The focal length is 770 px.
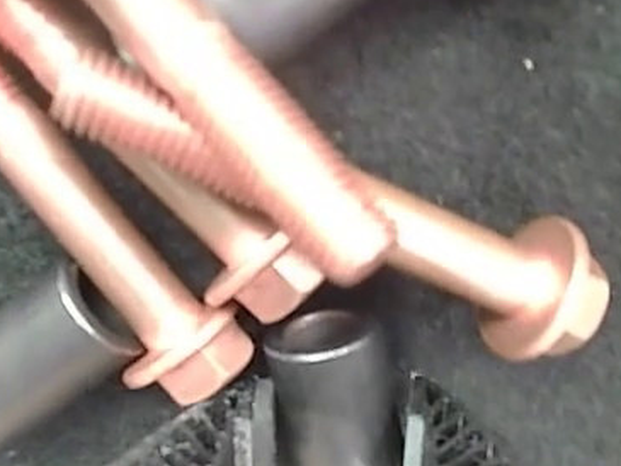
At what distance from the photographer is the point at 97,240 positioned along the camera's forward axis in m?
0.113

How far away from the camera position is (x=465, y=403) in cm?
13.6

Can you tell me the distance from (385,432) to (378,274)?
2.6cm

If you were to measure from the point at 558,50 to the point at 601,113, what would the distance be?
0.011 metres

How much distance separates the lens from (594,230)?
0.403ft

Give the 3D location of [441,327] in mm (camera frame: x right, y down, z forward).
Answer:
(22, 16, 131)

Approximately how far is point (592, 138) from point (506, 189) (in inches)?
0.57

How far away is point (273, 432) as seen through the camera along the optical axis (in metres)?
0.126

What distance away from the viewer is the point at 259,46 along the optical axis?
4.15 inches

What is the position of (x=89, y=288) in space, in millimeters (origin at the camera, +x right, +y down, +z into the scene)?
(-34, 9, 119)

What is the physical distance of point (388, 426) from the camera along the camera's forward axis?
4.86 inches

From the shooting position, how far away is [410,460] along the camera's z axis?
114 millimetres

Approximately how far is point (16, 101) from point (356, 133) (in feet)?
0.163

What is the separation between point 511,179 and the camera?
0.120 m

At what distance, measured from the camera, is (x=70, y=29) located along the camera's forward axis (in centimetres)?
10.7

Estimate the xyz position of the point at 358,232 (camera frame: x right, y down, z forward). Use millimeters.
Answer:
(6, 0, 103)

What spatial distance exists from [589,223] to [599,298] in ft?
0.042
